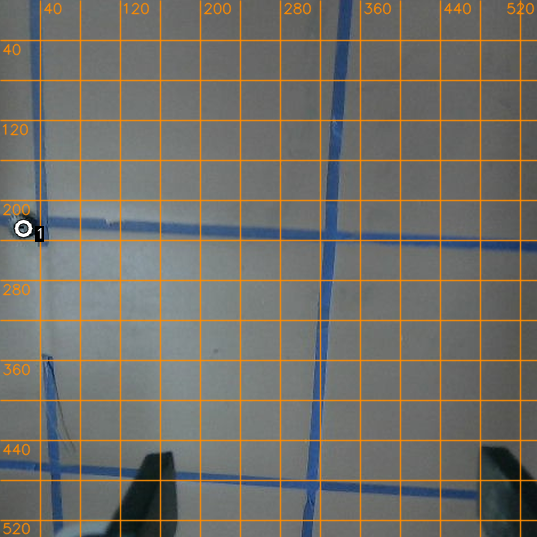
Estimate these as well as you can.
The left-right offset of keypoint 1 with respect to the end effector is 23.6cm left.
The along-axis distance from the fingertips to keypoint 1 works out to 30.2cm.
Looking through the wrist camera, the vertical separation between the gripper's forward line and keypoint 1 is 6.4cm up.
